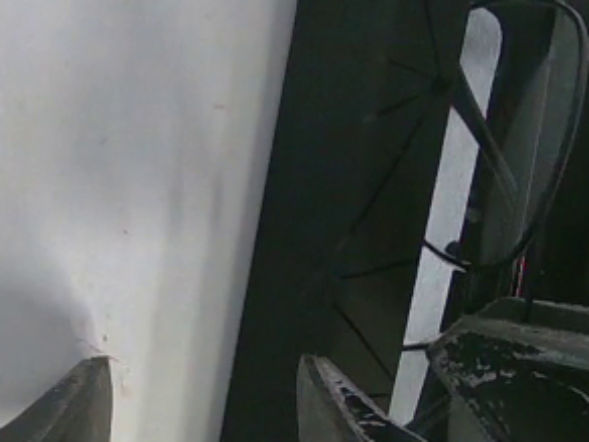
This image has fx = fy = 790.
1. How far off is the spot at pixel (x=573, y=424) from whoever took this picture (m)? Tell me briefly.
Approximately 0.14 m.
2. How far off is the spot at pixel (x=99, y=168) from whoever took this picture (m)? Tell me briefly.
Approximately 0.14 m.
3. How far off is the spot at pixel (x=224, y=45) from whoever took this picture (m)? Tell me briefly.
Approximately 0.16 m.
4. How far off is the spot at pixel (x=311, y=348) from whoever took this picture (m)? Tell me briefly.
Approximately 0.16 m.
